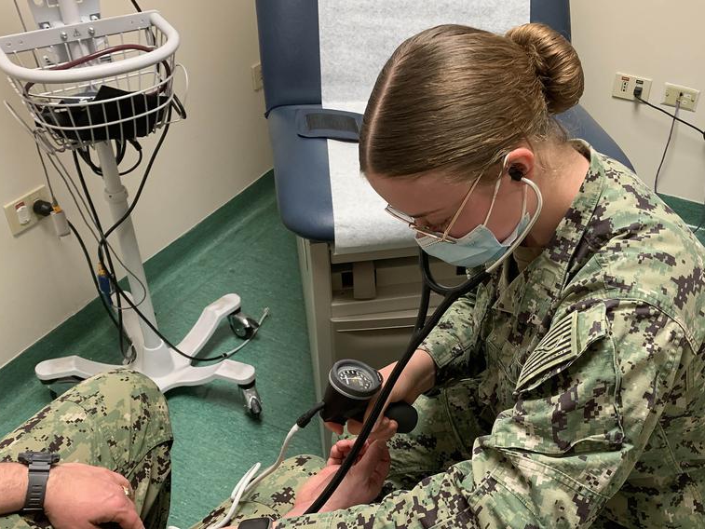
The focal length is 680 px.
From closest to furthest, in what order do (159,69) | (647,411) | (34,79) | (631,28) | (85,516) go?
(647,411), (85,516), (34,79), (159,69), (631,28)

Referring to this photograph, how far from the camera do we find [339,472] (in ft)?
2.94

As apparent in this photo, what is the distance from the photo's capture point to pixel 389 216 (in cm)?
128

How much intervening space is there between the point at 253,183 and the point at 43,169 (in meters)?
0.89

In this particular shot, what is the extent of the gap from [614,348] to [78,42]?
44.0 inches

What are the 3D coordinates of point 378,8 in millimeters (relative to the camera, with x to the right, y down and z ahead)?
(66, -648, 1713)

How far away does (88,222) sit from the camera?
1842 millimetres

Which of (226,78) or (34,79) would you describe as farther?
(226,78)

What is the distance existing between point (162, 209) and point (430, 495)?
154 centimetres

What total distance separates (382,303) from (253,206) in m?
1.21

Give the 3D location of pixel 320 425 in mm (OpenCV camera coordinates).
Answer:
(-72, 367, 1546)

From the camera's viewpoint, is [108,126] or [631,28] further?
[631,28]

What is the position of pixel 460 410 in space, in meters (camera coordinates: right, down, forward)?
(0.17, 0.23, 1.08)

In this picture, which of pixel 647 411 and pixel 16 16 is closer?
pixel 647 411

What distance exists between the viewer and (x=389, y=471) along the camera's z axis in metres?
1.07

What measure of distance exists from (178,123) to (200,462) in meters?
1.01

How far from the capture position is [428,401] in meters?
1.11

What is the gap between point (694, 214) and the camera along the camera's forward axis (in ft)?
7.19

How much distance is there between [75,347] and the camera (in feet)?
6.21

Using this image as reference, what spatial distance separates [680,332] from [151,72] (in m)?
1.11

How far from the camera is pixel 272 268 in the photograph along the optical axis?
2.18m

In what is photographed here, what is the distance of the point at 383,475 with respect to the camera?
3.32 feet

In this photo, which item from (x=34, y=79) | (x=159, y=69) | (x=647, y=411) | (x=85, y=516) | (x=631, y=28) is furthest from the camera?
(x=631, y=28)
